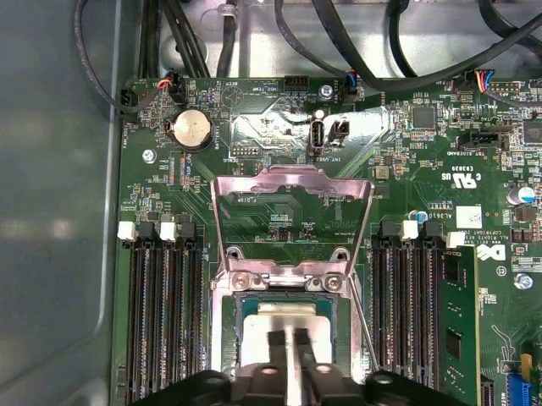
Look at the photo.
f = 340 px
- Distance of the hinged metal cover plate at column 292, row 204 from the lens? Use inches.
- The hinged metal cover plate at column 292, row 204 has a depth from the camera of 6.9 in.
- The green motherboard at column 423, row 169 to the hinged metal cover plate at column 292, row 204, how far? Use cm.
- The distance from the green motherboard at column 423, row 169 to the hinged metal cover plate at column 292, row 204 is 7.1 cm.
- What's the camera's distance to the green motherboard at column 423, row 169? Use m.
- From the viewpoint of this photo, the green motherboard at column 423, row 169 is 0.176 m away.
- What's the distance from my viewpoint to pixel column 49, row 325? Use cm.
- The camera is separated from pixel column 49, row 325 by 13.1 cm.
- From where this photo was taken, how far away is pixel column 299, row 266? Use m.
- Looking through the camera, pixel column 299, row 266 is about 0.170 m away.
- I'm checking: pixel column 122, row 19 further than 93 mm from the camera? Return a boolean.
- True
